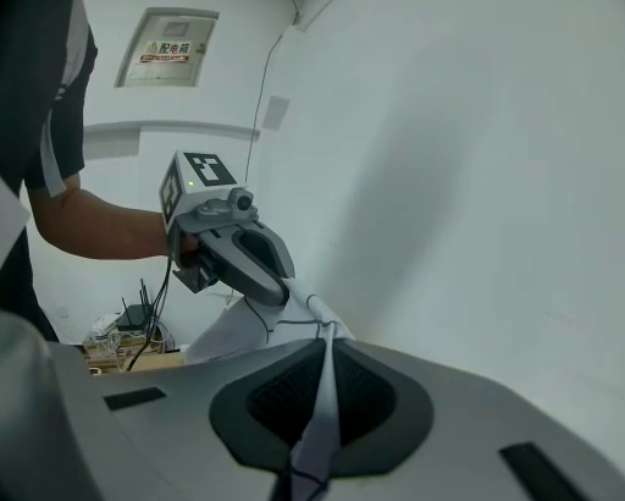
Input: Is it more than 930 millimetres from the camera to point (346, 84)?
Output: No.
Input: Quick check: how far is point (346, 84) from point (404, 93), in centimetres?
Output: 25.6 centimetres.
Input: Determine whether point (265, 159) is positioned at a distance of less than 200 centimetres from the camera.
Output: Yes.
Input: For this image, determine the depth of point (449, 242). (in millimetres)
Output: 274 millimetres.
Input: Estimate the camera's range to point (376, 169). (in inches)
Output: 16.1 inches.
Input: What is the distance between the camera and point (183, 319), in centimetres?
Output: 113.5 centimetres.
